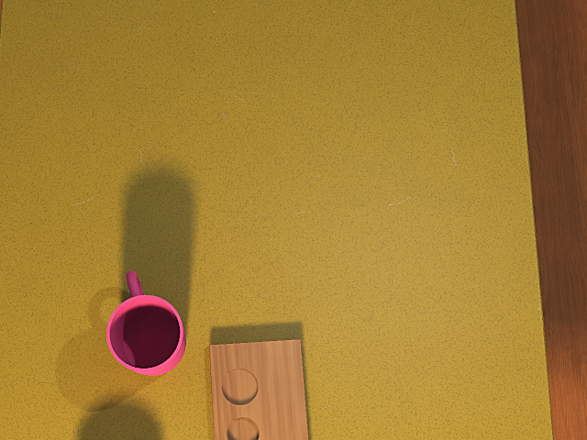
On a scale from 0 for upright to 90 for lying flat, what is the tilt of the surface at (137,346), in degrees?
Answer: 90
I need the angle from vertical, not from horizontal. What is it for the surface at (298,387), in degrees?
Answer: 90
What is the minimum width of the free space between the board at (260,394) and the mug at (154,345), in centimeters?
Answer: 2.3
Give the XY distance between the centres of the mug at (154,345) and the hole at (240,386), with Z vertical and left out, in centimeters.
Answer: 9.9
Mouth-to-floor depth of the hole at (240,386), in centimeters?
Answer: 0.3
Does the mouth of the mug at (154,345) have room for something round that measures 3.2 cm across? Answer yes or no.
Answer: Yes
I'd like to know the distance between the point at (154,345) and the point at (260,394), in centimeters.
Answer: 11.8
